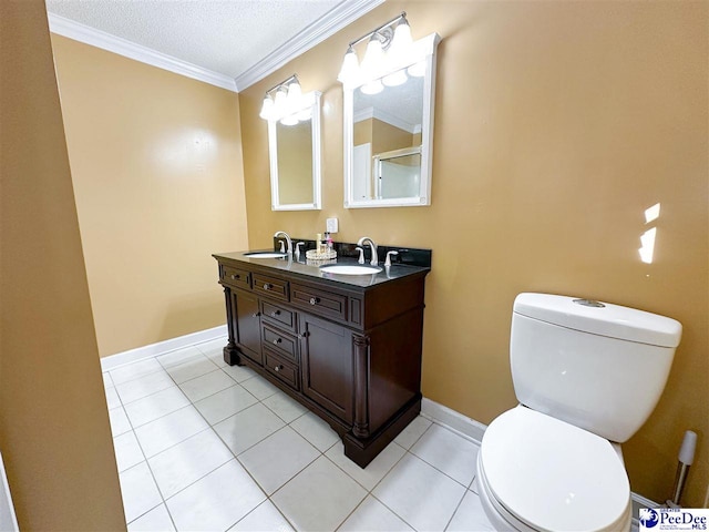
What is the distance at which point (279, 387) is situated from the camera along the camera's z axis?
1.84m

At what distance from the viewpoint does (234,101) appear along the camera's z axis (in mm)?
2670

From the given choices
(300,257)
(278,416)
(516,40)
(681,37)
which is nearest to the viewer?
(681,37)

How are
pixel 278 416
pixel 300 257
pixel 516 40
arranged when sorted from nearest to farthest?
pixel 516 40
pixel 278 416
pixel 300 257

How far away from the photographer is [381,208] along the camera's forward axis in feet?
5.70

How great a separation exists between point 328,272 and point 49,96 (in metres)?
1.11

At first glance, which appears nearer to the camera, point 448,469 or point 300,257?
point 448,469

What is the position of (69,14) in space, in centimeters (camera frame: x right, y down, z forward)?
(-175, -154, 177)

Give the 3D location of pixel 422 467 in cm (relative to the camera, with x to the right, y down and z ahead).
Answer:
(32, 95, 137)

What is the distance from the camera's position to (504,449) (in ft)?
3.02

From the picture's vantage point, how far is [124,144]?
213 centimetres

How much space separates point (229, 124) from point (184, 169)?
604mm

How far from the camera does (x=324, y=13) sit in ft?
5.75

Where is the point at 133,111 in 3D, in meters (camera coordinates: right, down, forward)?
(-1.64, -1.15, 2.15)

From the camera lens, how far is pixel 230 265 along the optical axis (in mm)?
2008

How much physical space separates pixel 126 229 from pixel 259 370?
1.49 meters

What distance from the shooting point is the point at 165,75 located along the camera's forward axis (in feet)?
7.44

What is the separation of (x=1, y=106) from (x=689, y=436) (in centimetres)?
190

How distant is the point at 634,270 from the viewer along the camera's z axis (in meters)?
1.04

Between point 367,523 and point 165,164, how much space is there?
2698 millimetres

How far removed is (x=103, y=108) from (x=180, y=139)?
1.59 ft

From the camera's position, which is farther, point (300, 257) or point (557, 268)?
point (300, 257)

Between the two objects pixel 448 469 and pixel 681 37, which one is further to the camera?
pixel 448 469
